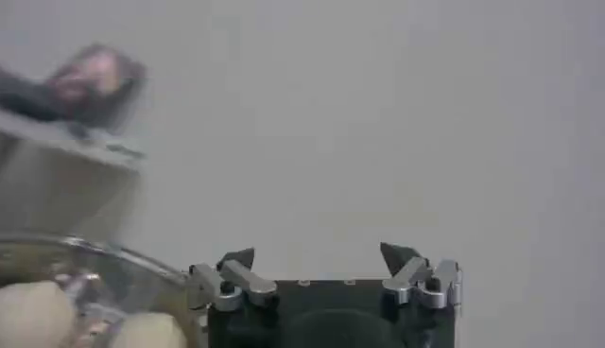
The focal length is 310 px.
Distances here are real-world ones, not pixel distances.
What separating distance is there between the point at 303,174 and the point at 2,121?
23.79 inches

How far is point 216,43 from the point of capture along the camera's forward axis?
0.881 meters

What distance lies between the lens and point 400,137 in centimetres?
56.3

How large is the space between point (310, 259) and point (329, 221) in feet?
0.253

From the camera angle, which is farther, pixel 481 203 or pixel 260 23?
pixel 260 23

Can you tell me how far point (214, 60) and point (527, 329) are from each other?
892 millimetres

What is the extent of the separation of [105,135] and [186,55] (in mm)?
333

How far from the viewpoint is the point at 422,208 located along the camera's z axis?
50.7 centimetres

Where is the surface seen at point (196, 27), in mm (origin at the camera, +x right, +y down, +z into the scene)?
(-335, -463, 942)

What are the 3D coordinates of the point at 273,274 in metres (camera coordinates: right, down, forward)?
(-0.060, 0.184, 0.589)

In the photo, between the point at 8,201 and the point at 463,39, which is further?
the point at 8,201

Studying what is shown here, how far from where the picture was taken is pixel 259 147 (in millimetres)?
697

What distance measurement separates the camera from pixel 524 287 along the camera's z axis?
0.433 m

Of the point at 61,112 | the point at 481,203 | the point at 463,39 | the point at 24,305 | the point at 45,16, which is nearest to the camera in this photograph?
the point at 24,305

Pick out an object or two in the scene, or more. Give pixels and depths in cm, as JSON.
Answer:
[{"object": "baozi", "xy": [33, 312], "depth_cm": 25.4}]

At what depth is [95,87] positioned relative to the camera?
3.275 ft

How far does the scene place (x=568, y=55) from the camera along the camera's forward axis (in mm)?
513

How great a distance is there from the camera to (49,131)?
0.690 m
